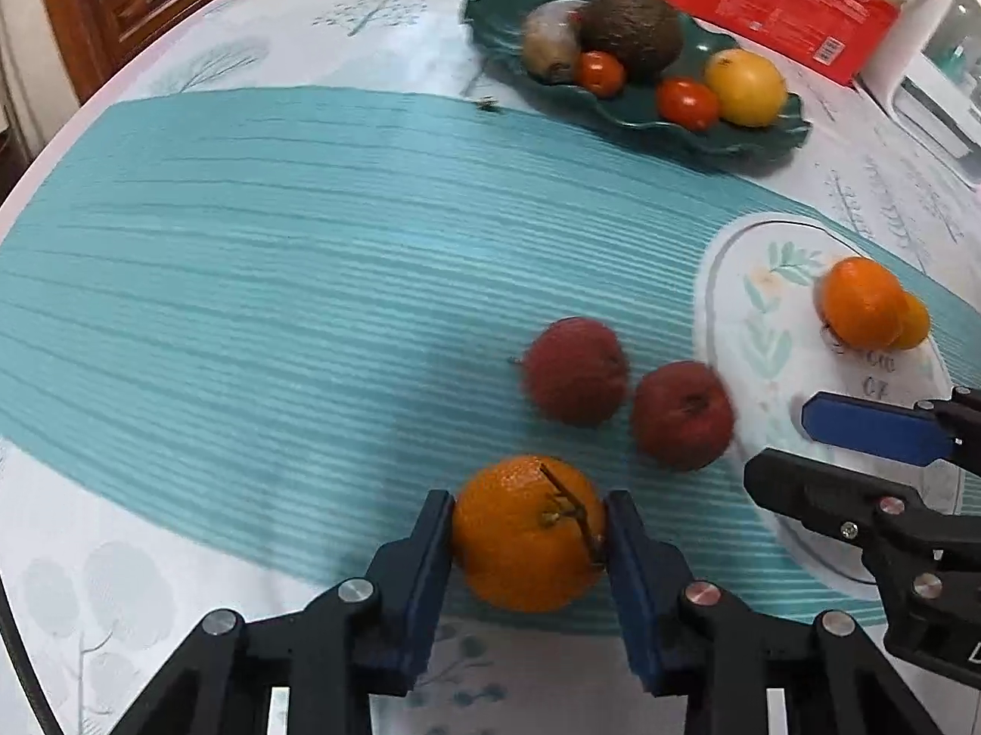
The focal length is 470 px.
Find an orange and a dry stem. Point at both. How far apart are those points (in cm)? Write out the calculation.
Orange: at (528, 544), depth ≈ 9.7 cm
Dry stem: at (572, 500), depth ≈ 10.2 cm
Gap in the image plane ≈ 1.3 cm
Depth gap = 10.2 - 9.7 = 0.5 cm
Total distance = sqrt(gap in the image plane^2 + depth gap^2) = sqrt(1.3^2 + 0.5^2) = 1.4 cm
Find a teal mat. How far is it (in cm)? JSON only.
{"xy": [259, 268], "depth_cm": 15.3}
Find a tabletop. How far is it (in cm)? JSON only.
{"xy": [509, 730], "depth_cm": 10.7}
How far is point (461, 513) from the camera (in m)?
0.11
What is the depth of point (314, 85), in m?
0.20
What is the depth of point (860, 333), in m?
0.17
